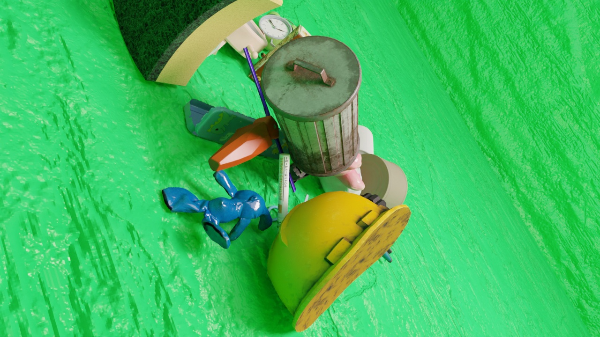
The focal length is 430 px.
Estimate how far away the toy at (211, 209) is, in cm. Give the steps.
Opposite edges: (162, 190), (272, 222)
Real span across the line of sight ≈ 15.9 cm
Span in pixels = √((272 − 162)² + (222 − 190)²) = 115 px
Distance from the camera = focal length × real span / span in pixels = 430 × 15.9 / 115 = 59.5 cm
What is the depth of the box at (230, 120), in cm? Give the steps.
Opposite edges: (184, 116), (275, 144)
Real span across the line of sight ≈ 16.1 cm
Span in pixels = √((275 − 184)² + (144 − 116)²) = 95 px
Distance from the camera = focal length × real span / span in pixels = 430 × 16.1 / 95 = 72.9 cm
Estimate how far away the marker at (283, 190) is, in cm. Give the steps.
Opposite edges: (282, 153), (280, 227)
Real span across the line of sight ≈ 11.5 cm
Span in pixels = √((282 − 280)² + (227 − 153)²) = 74 px
Distance from the camera = focal length × real span / span in pixels = 430 × 11.5 / 74 = 66.8 cm
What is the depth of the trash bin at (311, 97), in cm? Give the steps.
Opposite edges: (313, 35), (313, 175)
Real span across the line of sight ≈ 20.6 cm
Span in pixels = 175 − 35 = 140 px
Distance from the camera = focal length × real span / span in pixels = 430 × 20.6 / 140 = 63.3 cm
